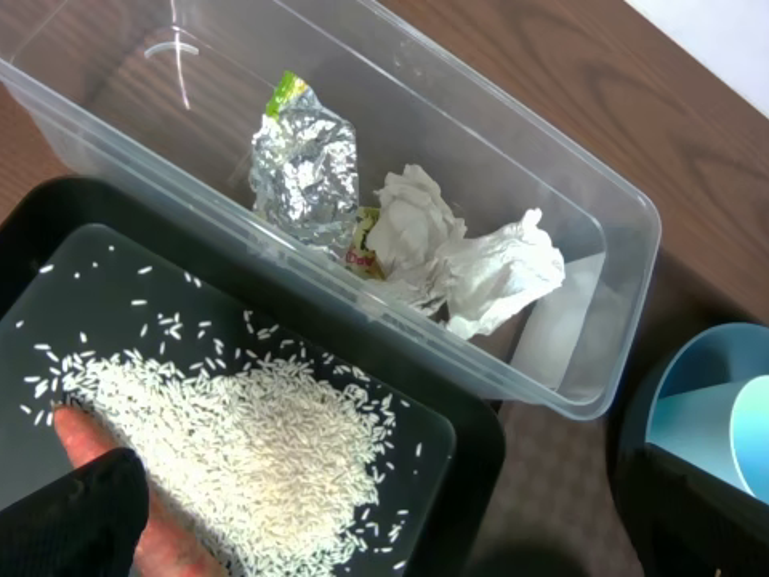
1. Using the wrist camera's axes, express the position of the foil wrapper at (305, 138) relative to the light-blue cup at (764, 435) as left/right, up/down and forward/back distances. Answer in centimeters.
27.3 left; 17.0 up; 2.6 back
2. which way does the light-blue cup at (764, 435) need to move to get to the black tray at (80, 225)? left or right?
left
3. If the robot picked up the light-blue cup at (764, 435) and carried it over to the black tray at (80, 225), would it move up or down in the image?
up
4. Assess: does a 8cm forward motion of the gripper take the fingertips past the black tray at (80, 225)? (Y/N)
N
